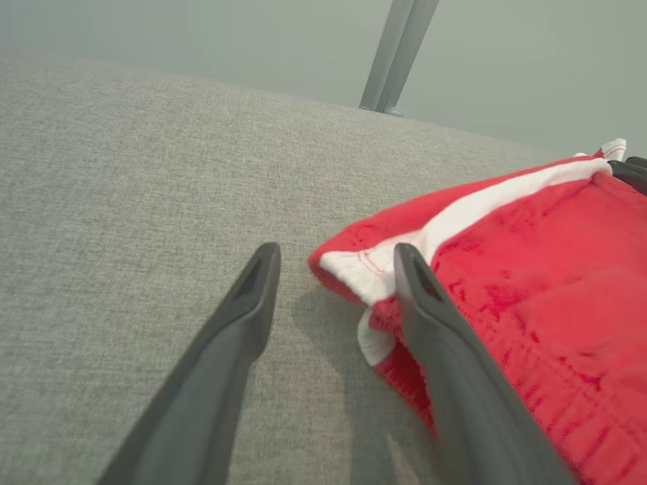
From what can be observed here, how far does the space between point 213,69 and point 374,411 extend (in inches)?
21.85

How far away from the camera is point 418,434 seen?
0.113 metres

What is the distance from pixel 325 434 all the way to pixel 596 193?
0.228 meters

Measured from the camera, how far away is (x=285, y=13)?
0.485m

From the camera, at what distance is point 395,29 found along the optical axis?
51.9 centimetres

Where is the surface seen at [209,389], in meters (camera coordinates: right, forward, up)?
(-0.021, 0.064, -0.027)

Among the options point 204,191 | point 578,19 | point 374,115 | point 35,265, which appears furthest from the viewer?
point 578,19

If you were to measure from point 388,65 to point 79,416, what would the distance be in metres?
0.597

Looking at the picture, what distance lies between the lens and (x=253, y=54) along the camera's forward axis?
520 mm

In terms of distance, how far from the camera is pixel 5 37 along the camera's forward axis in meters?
0.464

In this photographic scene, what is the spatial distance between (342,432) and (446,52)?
610 millimetres

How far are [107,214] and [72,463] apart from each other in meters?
0.091

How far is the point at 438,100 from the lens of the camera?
614 millimetres

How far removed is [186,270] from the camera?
13.4 cm

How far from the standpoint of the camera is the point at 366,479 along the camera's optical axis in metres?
0.101

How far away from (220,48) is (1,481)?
1.815 ft

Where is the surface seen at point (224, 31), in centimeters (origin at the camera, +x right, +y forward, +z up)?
(-14.2, 49.2, 30.4)

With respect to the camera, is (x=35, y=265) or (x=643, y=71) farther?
(x=643, y=71)

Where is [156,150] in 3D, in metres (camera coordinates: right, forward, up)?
(-0.085, 0.179, 0.047)

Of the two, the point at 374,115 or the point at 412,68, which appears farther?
the point at 412,68

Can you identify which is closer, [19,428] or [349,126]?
[19,428]

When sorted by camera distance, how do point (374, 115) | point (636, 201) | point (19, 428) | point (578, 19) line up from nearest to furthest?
1. point (19, 428)
2. point (636, 201)
3. point (374, 115)
4. point (578, 19)

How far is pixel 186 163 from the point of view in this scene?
6.93 inches
